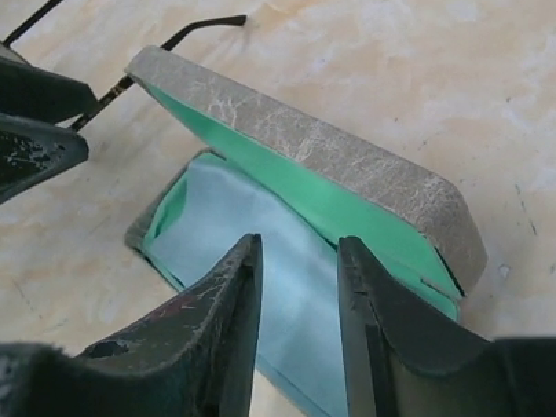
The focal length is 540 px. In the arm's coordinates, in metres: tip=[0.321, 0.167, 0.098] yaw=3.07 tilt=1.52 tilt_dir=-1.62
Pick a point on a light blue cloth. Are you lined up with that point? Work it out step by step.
Light blue cloth: at (226, 207)
Going straight down, the gripper lands at: (380, 347)
Gap right in the picture ~ -0.065 m
Gap up in the picture ~ 0.071 m
Picture right, in the arm's axes = (cos(yaw), sin(yaw)) = (cos(3.07), sin(3.07)) = (-0.997, 0.072)
Picture up, in the arm's axes = (-sin(yaw), cos(yaw)) = (-0.072, -0.997)
Move = gap right * picture right + gap up * picture up = -0.065 * (-0.997, 0.072) + 0.071 * (-0.072, -0.997) = (0.060, -0.075) m
New position = tip + move = (0.321, 0.167) + (0.060, -0.075) = (0.381, 0.092) m
Length of the move = sqrt(0.060**2 + (-0.075)**2) = 0.096 m
Lined up (within 0.02 m)? 0.096 >= 0.02, so no
